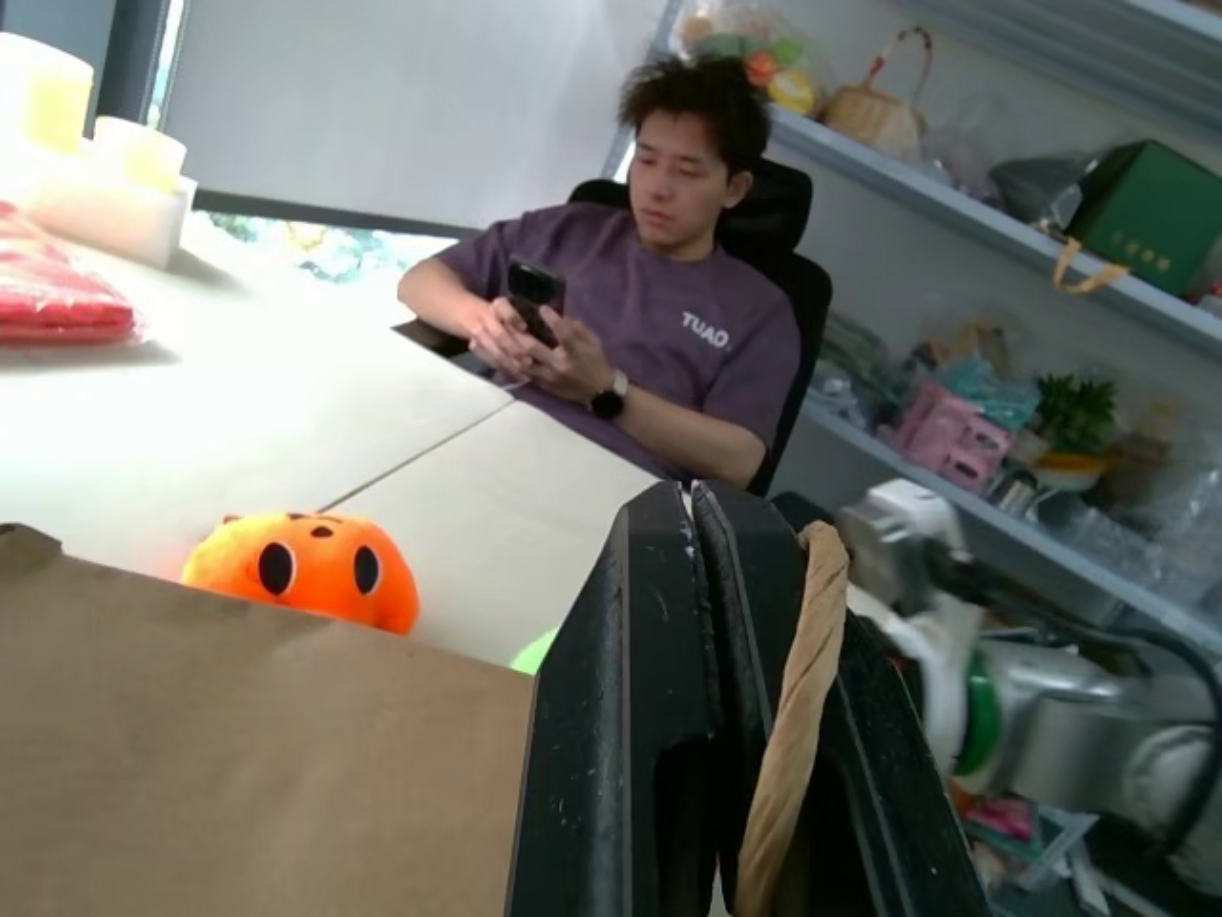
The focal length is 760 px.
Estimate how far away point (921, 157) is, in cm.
139.8
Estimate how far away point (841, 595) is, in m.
0.065
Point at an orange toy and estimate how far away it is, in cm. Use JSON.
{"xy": [329, 564], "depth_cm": 30.8}
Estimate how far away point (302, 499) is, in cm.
41.5
